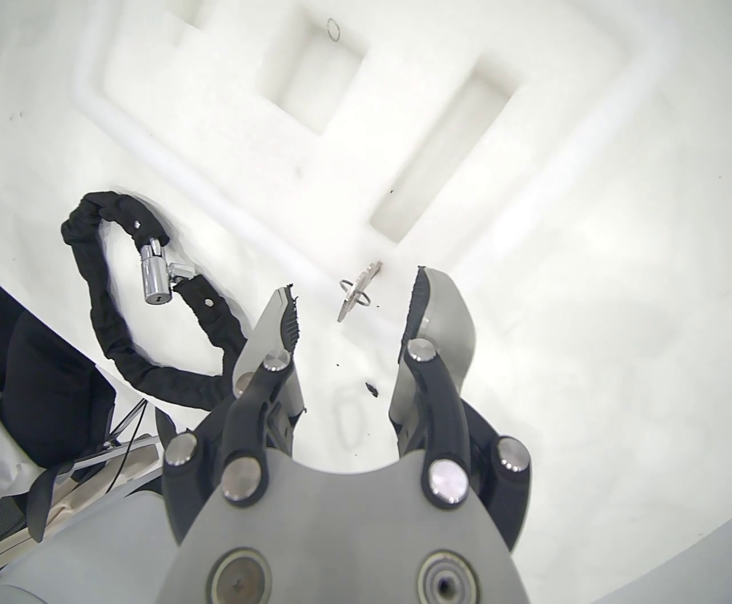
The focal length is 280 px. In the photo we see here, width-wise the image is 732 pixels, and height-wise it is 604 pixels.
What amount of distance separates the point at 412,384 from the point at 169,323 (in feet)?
0.915

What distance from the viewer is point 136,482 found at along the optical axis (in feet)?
1.483

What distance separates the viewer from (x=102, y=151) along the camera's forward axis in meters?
0.232

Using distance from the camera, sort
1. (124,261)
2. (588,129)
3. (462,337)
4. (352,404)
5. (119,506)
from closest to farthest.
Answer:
(462,337)
(588,129)
(352,404)
(124,261)
(119,506)

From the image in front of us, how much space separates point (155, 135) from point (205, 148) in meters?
0.039

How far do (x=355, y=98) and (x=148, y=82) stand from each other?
0.137 metres

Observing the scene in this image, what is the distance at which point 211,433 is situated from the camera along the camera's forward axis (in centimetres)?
7.4

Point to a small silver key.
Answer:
(347, 306)

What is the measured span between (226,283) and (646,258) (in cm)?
30.2

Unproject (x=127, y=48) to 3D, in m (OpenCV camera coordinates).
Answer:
(-0.147, -0.162, 0.160)

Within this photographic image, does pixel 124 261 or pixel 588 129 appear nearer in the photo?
pixel 588 129

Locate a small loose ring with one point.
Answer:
(333, 26)

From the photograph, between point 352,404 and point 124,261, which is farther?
point 124,261

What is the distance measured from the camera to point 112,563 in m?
0.281

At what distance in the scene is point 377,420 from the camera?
24.1 cm

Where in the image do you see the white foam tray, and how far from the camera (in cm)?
(434,70), 12.7 cm

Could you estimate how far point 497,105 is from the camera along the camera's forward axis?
124 mm

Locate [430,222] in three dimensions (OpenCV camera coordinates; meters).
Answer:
(0.042, -0.040, 0.148)

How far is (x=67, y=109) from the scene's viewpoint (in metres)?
0.228

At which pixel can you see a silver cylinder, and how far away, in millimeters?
(154, 276), 207 millimeters

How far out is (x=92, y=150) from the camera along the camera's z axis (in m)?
0.235
